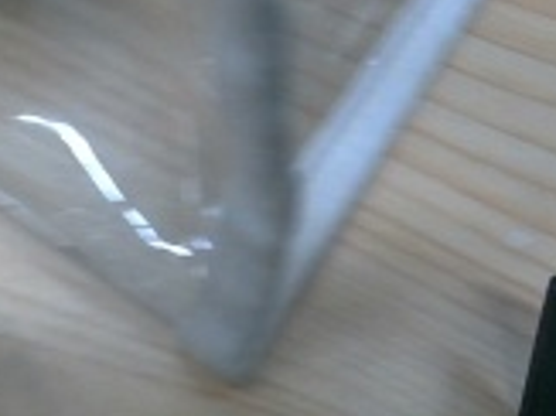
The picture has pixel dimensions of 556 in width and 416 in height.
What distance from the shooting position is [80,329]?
10.3 cm

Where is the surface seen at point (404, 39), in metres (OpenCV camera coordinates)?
(0.022, -0.030, 0.144)

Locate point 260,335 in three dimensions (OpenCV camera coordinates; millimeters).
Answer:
(-3, 19, 107)

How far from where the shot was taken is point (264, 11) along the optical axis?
0.144 m

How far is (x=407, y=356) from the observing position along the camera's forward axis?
0.357 feet

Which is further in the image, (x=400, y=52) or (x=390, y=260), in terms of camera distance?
(x=400, y=52)

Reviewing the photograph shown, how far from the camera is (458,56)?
0.472ft

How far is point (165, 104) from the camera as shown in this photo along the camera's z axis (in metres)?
0.129

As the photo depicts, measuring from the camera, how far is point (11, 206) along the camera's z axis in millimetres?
113

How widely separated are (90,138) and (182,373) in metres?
0.044

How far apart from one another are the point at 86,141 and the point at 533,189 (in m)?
0.073

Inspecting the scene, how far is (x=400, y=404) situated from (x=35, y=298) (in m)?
0.054

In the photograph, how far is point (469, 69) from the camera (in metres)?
0.142

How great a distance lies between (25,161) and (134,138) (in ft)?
0.061

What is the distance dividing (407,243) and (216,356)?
36 mm

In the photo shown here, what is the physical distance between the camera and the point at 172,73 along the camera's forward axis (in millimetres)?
133

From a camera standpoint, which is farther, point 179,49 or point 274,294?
point 179,49

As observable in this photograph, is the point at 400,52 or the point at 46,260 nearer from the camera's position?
the point at 46,260

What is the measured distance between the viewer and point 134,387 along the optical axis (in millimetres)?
100

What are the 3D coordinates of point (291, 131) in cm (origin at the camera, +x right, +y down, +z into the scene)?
(0.2, -1.3, 12.9)
